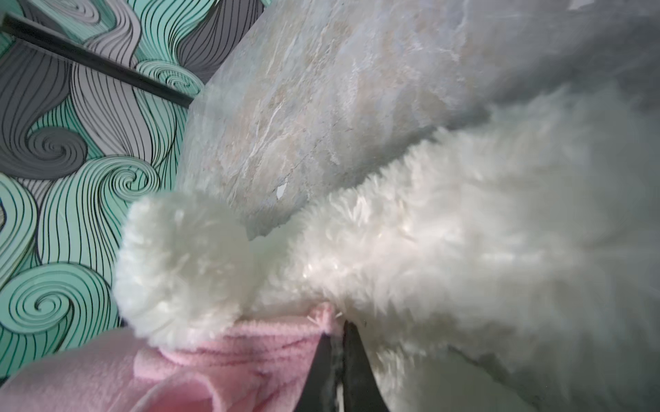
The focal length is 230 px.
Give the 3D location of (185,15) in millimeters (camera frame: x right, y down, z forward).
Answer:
(-313, -354, 468)

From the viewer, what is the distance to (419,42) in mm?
166

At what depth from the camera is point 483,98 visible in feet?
0.425

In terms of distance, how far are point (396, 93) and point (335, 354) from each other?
0.529 feet

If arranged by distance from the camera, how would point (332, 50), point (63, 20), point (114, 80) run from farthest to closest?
point (114, 80) → point (63, 20) → point (332, 50)

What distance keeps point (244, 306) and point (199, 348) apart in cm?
2.3

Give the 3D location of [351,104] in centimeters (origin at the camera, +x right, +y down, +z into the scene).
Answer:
(1.1, -8.1, 20.3)

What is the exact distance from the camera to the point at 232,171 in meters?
0.370

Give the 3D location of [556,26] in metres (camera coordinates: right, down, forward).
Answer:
(0.105, -0.080, 0.112)

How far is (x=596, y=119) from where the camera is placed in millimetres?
96

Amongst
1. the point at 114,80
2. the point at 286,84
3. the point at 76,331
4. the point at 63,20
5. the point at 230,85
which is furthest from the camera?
the point at 114,80

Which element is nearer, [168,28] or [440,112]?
[440,112]

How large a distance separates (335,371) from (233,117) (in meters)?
0.430

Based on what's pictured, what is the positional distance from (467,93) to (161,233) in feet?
0.530

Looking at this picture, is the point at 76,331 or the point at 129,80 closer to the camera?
the point at 76,331

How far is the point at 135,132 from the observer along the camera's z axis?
25.36 inches

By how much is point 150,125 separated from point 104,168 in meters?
0.156

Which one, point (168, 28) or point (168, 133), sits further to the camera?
point (168, 133)

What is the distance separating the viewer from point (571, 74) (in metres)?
0.105

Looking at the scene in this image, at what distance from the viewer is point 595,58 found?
101 millimetres

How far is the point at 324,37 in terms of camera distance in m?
0.251

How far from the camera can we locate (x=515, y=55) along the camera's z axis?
0.122 meters

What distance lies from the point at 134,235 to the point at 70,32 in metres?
0.781
